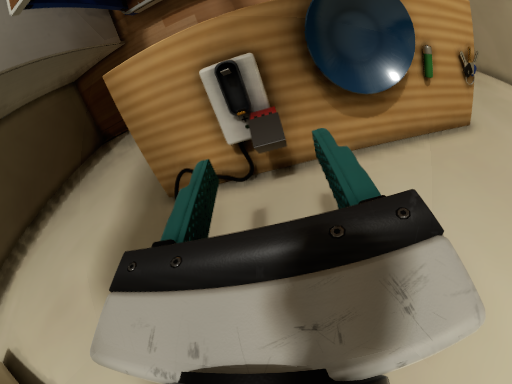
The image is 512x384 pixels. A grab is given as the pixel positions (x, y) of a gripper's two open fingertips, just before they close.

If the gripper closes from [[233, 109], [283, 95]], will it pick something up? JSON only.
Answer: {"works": false, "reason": "misses"}

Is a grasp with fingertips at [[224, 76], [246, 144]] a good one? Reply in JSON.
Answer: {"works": false, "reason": "slips"}

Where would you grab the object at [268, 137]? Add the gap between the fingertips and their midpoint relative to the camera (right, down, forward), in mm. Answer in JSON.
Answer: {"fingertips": [[244, 138], [291, 125]], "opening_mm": 58, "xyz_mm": [14, -71, 257]}

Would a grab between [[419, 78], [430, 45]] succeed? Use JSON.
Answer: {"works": false, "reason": "slips"}

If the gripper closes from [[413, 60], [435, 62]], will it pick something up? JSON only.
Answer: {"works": true}

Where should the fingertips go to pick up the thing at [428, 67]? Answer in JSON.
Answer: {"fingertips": [[424, 86], [425, 34]]}

